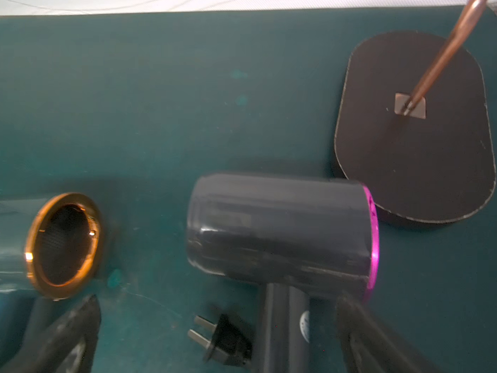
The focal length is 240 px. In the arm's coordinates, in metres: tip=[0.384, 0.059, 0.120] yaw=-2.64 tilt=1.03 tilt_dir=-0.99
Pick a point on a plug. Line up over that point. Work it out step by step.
Plug: at (228, 348)
Spot straight below the gripper: (233, 321)
Offset right in the image: about -0.003 m
Offset up in the image: about -0.016 m
Image right, in the arm's axes = (cos(yaw), sin(yaw)) = (cos(-2.64), sin(-2.64)) = (-0.877, -0.481)
Image up, in the arm's axes = (-sin(yaw), cos(yaw)) = (0.481, -0.877)
Move = offset right * image right + offset up * image up = -0.003 * (-0.877, -0.481) + (-0.016) * (0.481, -0.877) = (-0.005, 0.015) m
New position = tip + move = (0.384, 0.059) + (-0.005, 0.015) = (0.379, 0.074) m
Distance to move = sqrt((-0.005)^2 + 0.015^2) = 0.016 m
Already lined up (within 0.02 m)? 0.016 < 0.02, so yes
